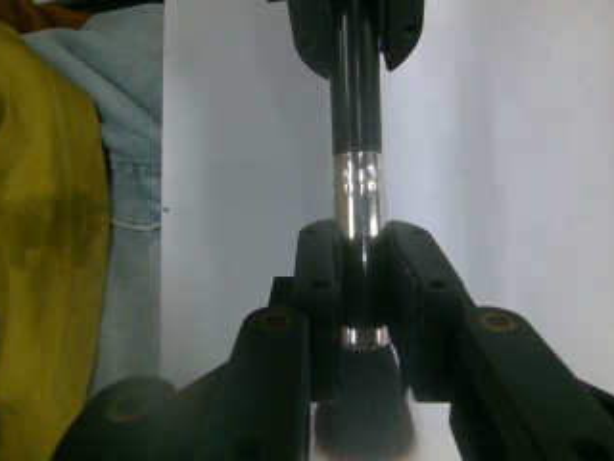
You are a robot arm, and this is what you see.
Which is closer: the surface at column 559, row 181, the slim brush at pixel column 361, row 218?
The slim brush at pixel column 361, row 218
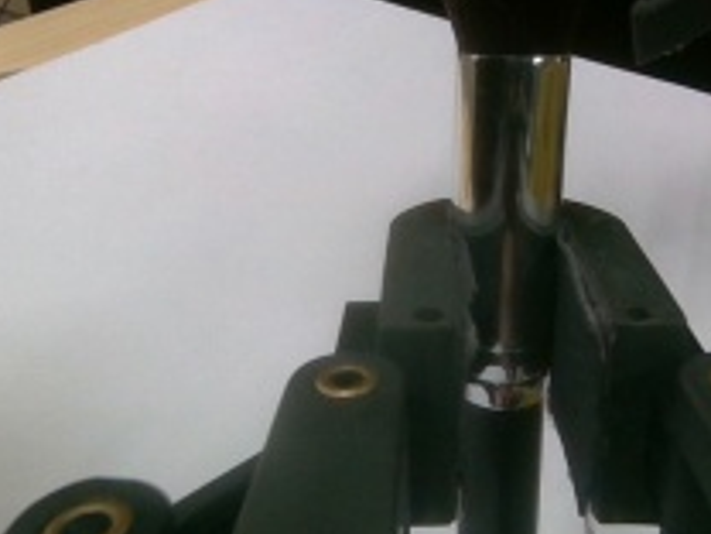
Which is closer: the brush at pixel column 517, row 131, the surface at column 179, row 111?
The brush at pixel column 517, row 131
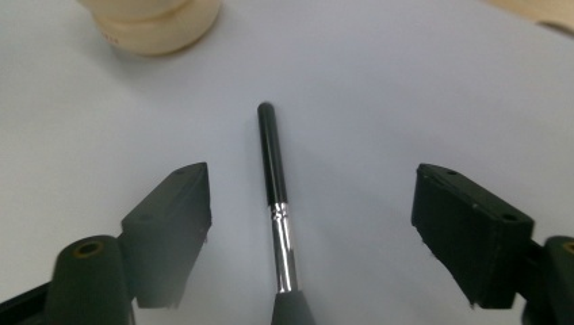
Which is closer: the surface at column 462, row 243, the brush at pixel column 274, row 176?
The surface at column 462, row 243
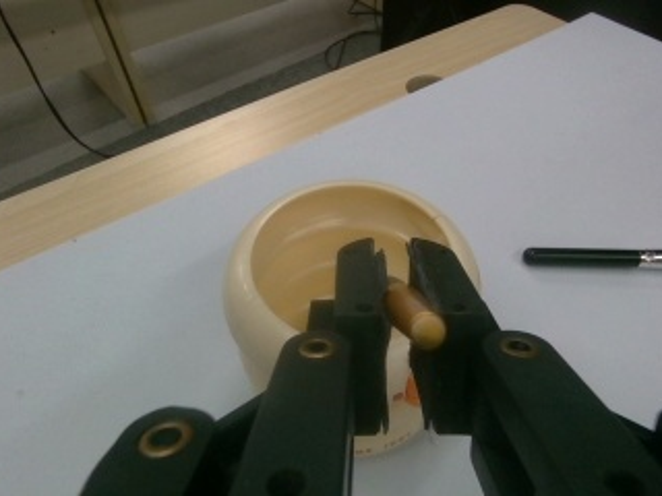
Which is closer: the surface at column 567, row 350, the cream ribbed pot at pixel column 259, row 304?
The cream ribbed pot at pixel column 259, row 304
